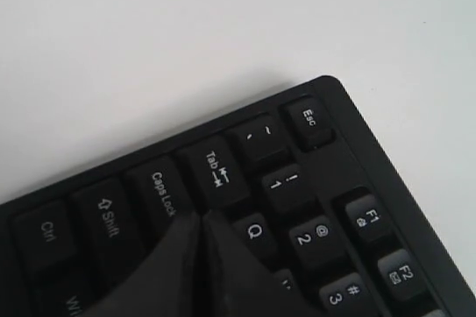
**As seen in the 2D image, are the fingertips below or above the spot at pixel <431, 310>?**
Above.

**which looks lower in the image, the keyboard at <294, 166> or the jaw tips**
The jaw tips.

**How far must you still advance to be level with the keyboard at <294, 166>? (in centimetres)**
3.3 centimetres.

